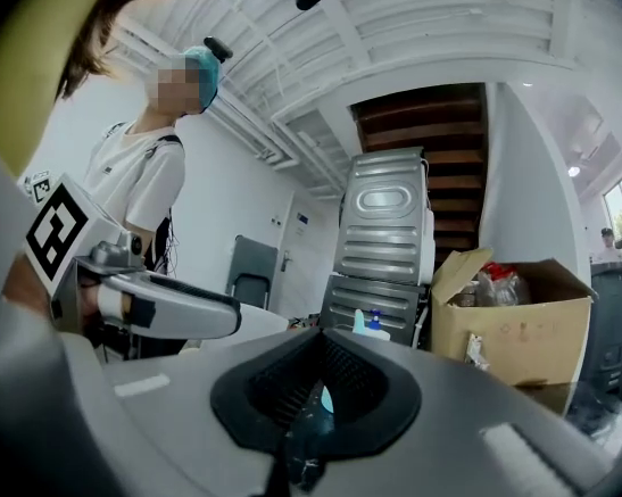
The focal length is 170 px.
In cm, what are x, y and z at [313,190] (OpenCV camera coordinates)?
(3.4, -101.8, 290.3)

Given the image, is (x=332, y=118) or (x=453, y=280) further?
(x=332, y=118)

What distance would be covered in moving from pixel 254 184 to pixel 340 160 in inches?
51.26

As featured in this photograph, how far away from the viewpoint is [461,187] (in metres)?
1.30

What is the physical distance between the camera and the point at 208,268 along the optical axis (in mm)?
1757

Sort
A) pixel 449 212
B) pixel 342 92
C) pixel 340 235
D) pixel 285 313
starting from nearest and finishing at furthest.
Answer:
pixel 340 235 → pixel 342 92 → pixel 449 212 → pixel 285 313

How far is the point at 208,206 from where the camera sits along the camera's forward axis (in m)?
1.71

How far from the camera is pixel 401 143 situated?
1.39 m

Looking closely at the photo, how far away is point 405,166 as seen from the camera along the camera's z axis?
865 mm

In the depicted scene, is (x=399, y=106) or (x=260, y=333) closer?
(x=260, y=333)

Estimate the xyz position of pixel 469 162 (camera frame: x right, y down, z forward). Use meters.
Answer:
(1.459, -0.808, 1.119)

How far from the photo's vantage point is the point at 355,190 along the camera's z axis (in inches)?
40.01

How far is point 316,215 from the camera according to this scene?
3.17 metres

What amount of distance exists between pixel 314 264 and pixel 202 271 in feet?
6.38

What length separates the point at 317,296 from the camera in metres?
3.32

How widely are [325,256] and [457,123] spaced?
2927 mm

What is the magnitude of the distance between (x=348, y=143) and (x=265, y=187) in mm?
1228

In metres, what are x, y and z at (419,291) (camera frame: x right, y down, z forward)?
(0.501, 0.204, 0.700)

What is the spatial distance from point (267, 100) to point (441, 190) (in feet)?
7.07

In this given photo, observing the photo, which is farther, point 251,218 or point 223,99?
point 251,218

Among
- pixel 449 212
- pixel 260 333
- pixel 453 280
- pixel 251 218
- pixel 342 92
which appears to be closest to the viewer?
pixel 453 280

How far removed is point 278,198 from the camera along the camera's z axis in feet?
8.02

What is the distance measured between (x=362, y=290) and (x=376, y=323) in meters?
0.44
